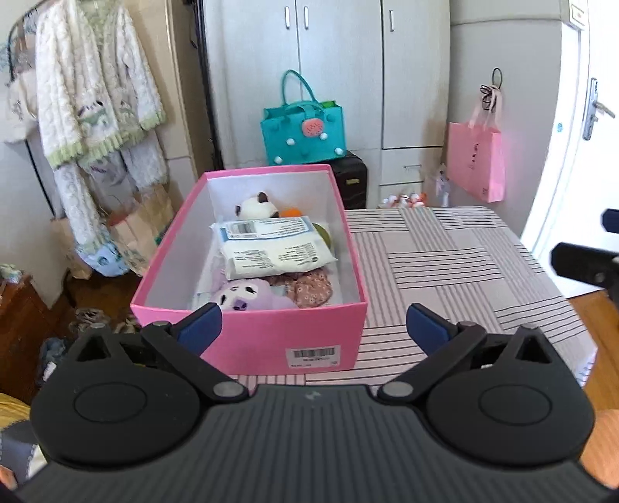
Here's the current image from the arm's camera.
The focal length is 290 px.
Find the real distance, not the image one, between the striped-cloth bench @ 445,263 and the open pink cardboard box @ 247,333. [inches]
Around 12.5in.
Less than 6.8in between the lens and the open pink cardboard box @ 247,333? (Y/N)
N
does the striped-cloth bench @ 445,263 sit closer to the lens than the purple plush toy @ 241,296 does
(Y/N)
N
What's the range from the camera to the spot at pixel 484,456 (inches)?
Depth: 1.3in.
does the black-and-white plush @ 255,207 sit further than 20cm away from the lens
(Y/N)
Y
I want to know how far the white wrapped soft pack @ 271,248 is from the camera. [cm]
35.3cm from the camera.
